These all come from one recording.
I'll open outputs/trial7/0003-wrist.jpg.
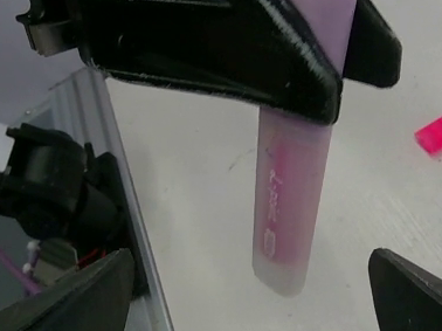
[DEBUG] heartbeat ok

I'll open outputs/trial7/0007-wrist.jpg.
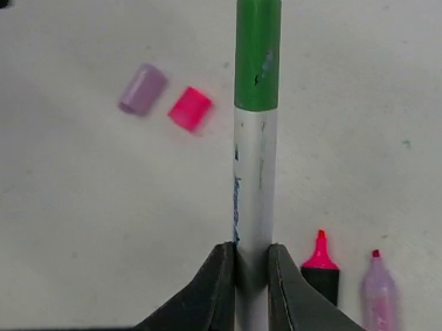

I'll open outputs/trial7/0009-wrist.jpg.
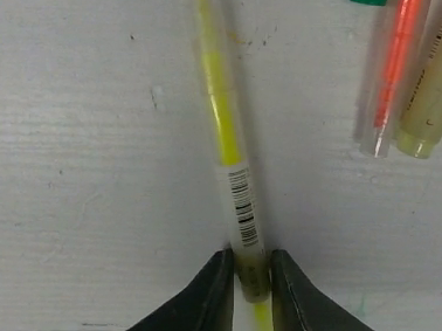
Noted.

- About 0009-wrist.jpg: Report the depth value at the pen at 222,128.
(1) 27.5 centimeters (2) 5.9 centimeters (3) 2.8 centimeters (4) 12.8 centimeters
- 4
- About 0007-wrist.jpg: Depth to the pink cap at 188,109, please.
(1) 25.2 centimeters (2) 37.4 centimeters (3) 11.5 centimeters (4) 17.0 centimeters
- 2
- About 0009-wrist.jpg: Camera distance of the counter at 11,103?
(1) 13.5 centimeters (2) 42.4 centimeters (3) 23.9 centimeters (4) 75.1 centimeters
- 1
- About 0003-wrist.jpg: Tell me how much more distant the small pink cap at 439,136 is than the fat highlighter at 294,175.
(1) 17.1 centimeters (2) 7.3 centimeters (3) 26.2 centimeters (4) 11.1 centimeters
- 3
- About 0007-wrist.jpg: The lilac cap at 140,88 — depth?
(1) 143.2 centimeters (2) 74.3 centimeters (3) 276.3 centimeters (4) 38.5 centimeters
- 4
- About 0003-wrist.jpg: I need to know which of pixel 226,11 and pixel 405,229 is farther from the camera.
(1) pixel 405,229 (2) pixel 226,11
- 1
